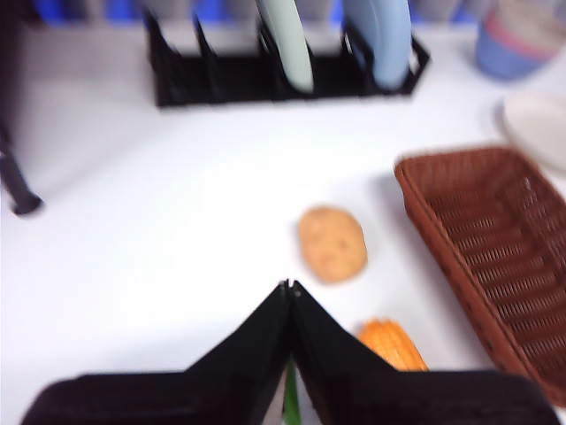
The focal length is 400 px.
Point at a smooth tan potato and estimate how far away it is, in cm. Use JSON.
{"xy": [331, 235], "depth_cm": 39.0}
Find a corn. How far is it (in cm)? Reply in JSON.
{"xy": [386, 338], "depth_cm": 34.3}
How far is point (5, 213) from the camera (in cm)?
41.2
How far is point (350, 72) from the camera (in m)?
0.656
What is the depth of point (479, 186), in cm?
52.8
